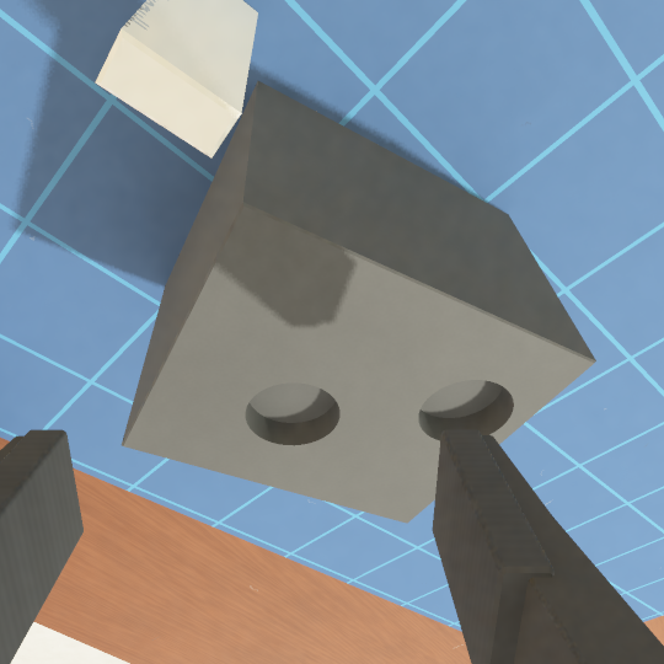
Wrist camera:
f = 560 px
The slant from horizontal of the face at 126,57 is 0 degrees.
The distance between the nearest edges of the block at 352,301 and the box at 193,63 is 1.1 cm.
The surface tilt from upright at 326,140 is 0 degrees.
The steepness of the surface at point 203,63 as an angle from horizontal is 90 degrees.
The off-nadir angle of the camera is 41 degrees.
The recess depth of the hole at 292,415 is 0.8 cm.
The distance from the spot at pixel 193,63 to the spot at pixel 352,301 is 5.6 cm.
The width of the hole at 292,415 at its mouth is 2.5 cm.
